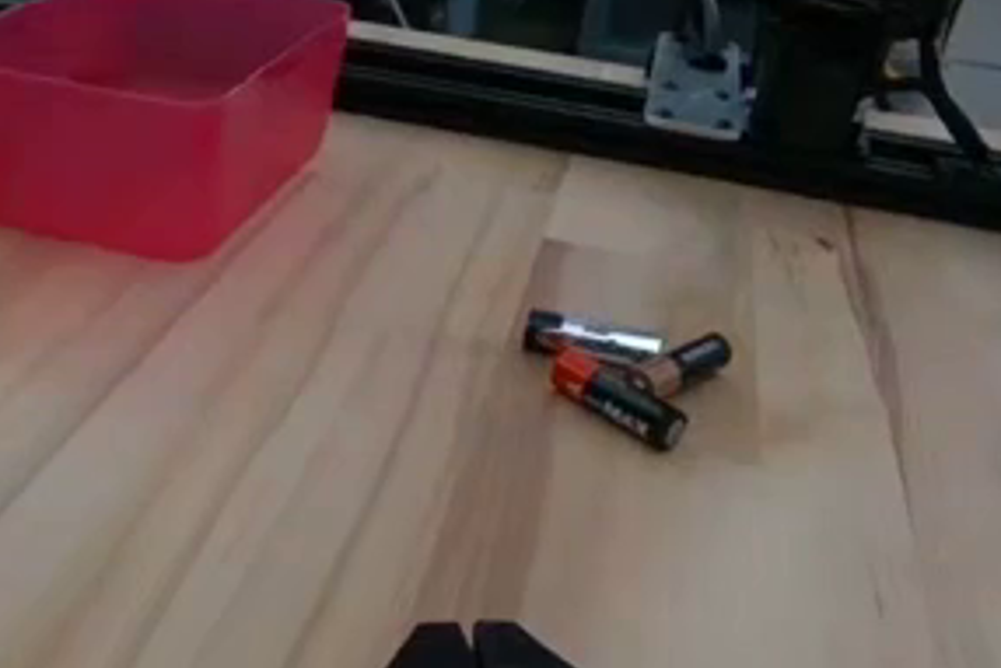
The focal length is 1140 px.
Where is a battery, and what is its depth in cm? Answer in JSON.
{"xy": [589, 379], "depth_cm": 38.6}
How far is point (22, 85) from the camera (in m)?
0.421
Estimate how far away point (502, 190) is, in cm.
54.8
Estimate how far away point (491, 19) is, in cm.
310.9
